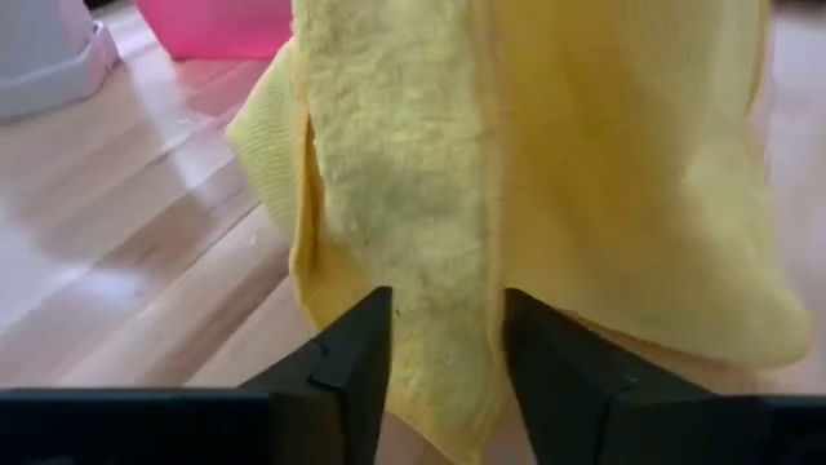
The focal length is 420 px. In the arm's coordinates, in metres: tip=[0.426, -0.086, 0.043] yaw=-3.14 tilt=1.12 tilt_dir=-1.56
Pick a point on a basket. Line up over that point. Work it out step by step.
Basket: at (213, 25)
Going straight down, the gripper lands at: (455, 309)
Gap right in the picture ≈ -0.166 m
Gap up in the picture ≈ 0.272 m
Picture right, in the arm's axes = (cos(yaw), sin(yaw)) = (cos(-3.14), sin(-3.14)) = (-1.000, -0.002)
Picture up, in the arm's axes = (-sin(yaw), cos(yaw)) = (0.002, -1.000)
Move = gap right · picture right + gap up · picture up = -0.166 · (-1.000, -0.002) + 0.272 · (0.002, -1.000) = (0.167, -0.272) m
Target = tip + move = (0.426, -0.086) + (0.167, -0.272) = (0.593, -0.358) m
Distance to move = √(0.167² + (-0.272)²) = 0.319 m
Already lined up (within 0.02 m)? 0.319 ≥ 0.02, so no
